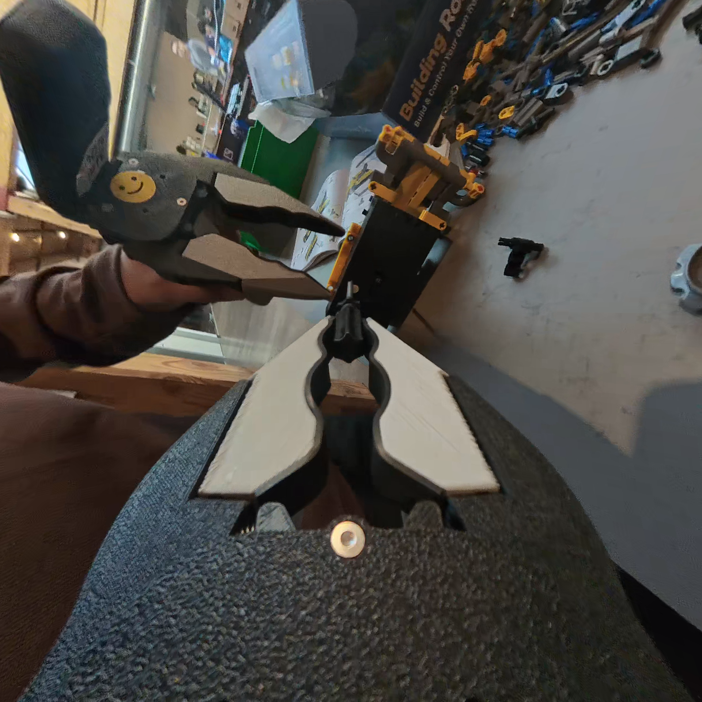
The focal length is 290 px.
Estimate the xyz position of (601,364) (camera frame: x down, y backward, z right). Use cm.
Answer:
(0.7, -14.9, 12.7)

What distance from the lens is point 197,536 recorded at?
5.5cm

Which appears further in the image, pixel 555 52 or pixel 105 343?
pixel 105 343

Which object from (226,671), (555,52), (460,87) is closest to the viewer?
(226,671)

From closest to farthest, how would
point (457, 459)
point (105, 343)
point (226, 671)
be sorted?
point (226, 671) < point (457, 459) < point (105, 343)

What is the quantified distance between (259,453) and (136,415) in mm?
236

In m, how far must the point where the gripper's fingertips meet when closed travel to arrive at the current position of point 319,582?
0.118

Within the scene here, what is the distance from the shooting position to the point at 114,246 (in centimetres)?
25.6

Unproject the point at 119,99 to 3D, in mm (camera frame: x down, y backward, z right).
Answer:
(-4145, -4850, -3808)

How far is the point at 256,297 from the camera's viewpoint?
236 mm

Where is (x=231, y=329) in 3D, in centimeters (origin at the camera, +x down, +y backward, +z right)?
(-33.5, -468.9, -190.7)

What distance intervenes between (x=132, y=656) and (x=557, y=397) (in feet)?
0.618

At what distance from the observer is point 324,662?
0.128 feet

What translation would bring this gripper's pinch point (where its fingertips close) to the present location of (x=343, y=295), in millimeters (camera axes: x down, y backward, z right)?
(-33, -100, -6)

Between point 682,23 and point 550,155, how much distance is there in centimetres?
6.7

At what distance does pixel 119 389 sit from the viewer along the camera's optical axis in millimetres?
831

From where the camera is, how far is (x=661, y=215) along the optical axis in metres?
0.140

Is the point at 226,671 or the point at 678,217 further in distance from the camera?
the point at 678,217

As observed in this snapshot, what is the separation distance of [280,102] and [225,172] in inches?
8.27

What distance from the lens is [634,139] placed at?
6.11 inches

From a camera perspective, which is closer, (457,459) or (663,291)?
(457,459)

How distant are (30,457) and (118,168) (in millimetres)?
184

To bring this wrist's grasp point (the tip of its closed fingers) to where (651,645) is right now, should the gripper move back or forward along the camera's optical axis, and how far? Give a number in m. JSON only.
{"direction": "back", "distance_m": 0.109}

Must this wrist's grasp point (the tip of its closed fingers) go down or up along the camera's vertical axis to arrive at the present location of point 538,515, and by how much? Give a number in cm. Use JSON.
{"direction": "down", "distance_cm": 4.7}

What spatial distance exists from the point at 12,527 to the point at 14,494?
0.68 inches

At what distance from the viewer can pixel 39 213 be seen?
3953mm

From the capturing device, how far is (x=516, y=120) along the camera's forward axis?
21.2 cm
